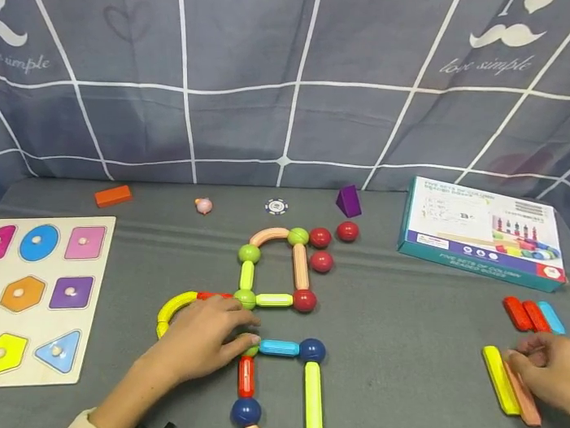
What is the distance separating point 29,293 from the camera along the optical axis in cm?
51.2

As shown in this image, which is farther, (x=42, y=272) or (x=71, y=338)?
(x=42, y=272)

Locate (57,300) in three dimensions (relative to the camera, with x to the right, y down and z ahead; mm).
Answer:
(-329, 140, 509)

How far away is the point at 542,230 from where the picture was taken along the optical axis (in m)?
0.64

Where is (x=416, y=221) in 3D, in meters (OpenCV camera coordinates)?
(0.209, 0.014, 0.633)

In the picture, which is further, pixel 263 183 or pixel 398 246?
pixel 263 183

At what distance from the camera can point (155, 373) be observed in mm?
373

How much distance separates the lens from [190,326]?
413mm

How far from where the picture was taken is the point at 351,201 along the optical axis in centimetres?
67.1

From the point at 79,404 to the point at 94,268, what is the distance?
0.21m

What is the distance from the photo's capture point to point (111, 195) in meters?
0.65

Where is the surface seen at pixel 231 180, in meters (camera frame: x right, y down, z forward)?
(-0.102, -0.071, 0.703)

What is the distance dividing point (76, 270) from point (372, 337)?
450 millimetres

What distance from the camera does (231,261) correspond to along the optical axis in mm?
583

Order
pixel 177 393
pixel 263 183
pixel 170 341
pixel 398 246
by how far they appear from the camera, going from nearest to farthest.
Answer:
pixel 170 341 < pixel 177 393 < pixel 398 246 < pixel 263 183

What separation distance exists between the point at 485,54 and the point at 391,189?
11.34 inches

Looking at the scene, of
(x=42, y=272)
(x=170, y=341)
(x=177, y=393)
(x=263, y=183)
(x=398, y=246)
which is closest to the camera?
(x=170, y=341)

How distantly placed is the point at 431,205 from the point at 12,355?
0.67 metres

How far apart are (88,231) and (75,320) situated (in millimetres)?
171

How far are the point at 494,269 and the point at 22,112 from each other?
2.502 ft

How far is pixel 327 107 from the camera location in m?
0.57

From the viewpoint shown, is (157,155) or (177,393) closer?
(177,393)

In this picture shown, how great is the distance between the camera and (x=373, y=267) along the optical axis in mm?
611
